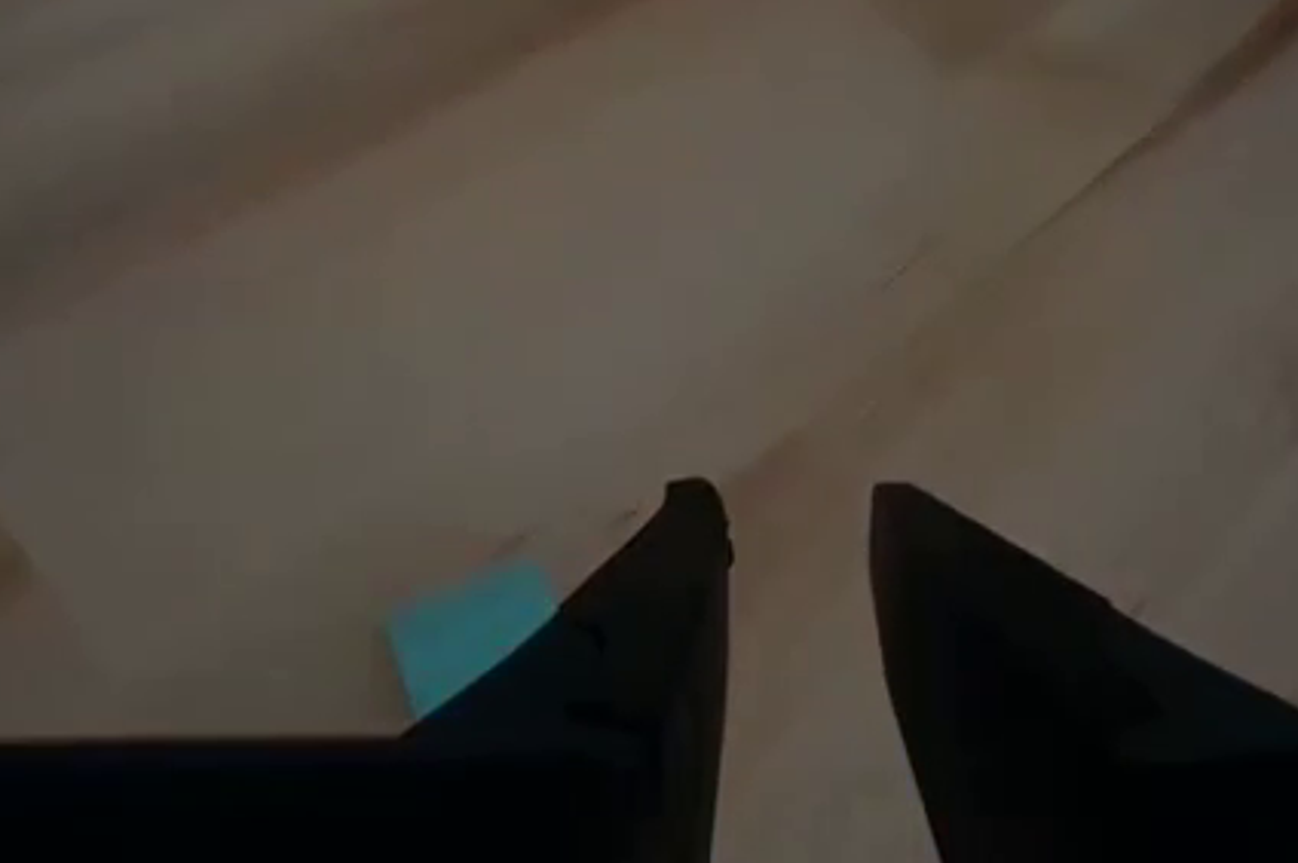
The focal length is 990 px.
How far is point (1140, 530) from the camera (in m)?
0.253
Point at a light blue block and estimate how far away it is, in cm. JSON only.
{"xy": [454, 631], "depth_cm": 19.7}
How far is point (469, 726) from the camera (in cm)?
5.6
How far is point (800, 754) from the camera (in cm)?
21.2
